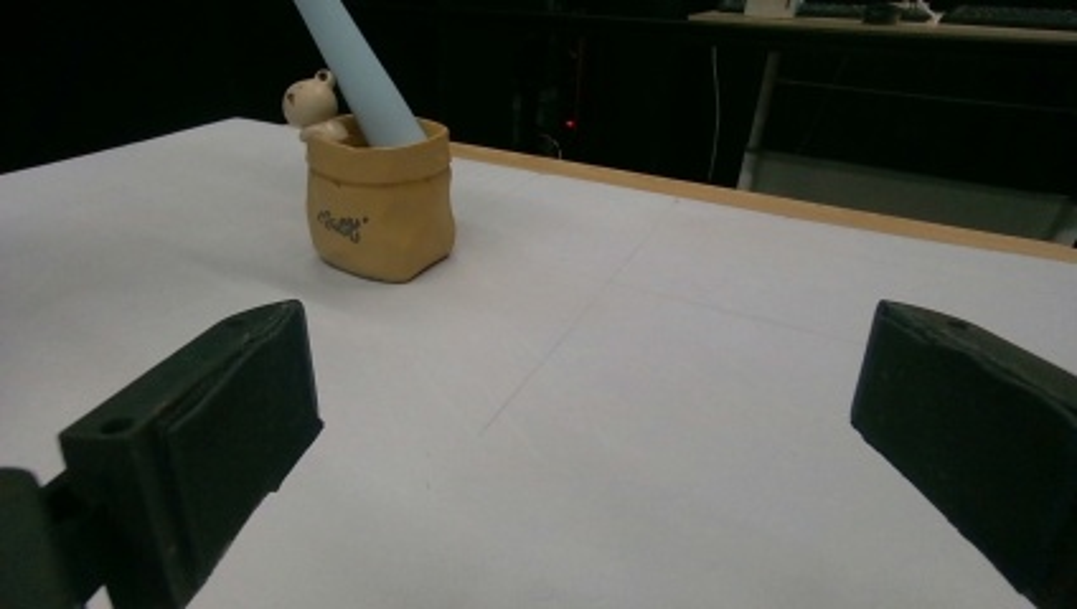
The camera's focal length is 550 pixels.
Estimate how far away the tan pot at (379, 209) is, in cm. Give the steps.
Actual size: about 7.6 cm
Edge pixels: (308, 197), (448, 197)
Size in the image = 448 - 308 = 140 px
Depth = focal length * actual size / size in the image = 550 * 7.6 / 140 = 29.9 cm
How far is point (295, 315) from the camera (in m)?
0.080
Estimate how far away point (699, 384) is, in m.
0.239
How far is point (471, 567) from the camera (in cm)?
16.6
